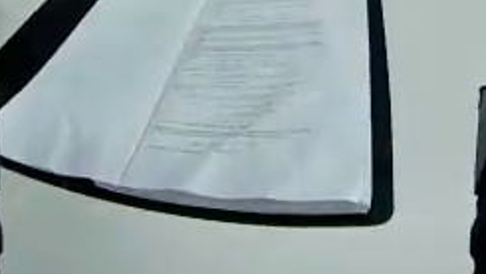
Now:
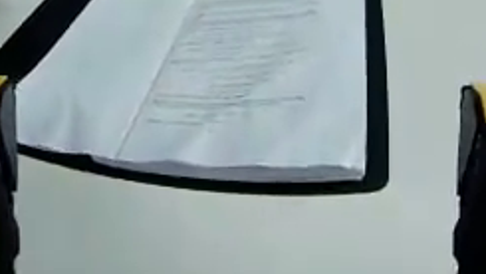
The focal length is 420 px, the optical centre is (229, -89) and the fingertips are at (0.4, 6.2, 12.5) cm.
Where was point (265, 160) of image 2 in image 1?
[272, 192]
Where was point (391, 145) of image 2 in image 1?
[396, 181]
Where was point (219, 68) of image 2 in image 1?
[223, 96]
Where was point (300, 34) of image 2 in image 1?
[304, 65]
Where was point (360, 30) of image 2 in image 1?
[364, 64]
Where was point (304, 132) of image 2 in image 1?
[311, 165]
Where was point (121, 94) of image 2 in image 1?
[122, 117]
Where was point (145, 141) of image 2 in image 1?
[149, 168]
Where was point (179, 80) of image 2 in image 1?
[182, 106]
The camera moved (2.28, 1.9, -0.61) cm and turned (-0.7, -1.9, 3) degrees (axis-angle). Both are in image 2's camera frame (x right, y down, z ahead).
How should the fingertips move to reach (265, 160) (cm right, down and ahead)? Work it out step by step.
Match in image 1: (272, 192)
Lens distortion: too large to triangulate
Estimated depth ≈ 24.1 cm
Right of the camera ≈ 2.4 cm
Down from the camera ≈ 16.3 cm
Offset = (right, down, depth) - fingertips = (2.4, 16.3, 24.1) - (0.4, 6.2, 12.5) = (2.0, 10.1, 11.6) cm
Between the fingers? no
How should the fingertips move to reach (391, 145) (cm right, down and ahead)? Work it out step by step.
Match in image 1: (396, 181)
Lens distortion: too large to triangulate
Estimated depth ≈ 23.2 cm
Right of the camera ≈ 10.7 cm
Down from the camera ≈ 15.5 cm
Offset = (right, down, depth) - fingertips = (10.7, 15.5, 23.2) - (0.4, 6.2, 12.5) = (10.3, 9.3, 10.7) cm
Between the fingers? no
